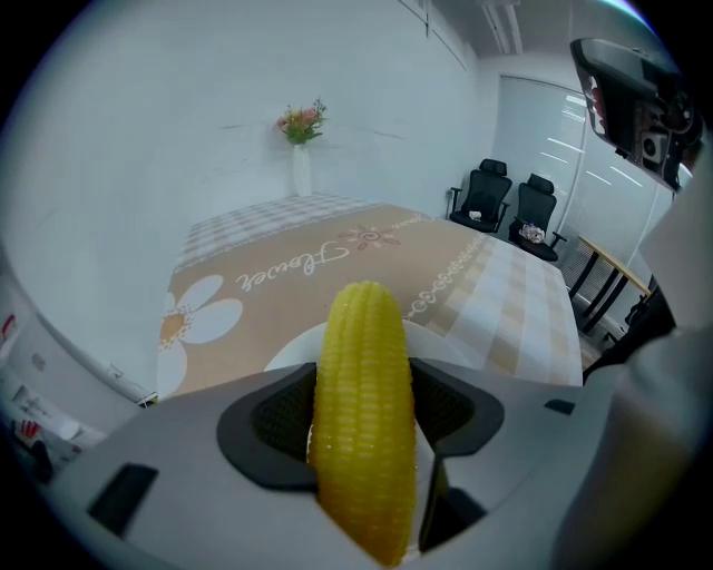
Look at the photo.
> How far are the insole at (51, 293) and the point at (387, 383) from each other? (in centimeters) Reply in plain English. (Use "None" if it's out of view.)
None
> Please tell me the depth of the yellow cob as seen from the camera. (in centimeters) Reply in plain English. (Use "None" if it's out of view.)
The photo places the yellow cob at a depth of 6.2 centimeters.
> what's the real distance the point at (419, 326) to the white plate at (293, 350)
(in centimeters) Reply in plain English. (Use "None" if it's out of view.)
The white plate at (293, 350) lies at a distance from the point at (419, 326) of about 10.5 centimeters.
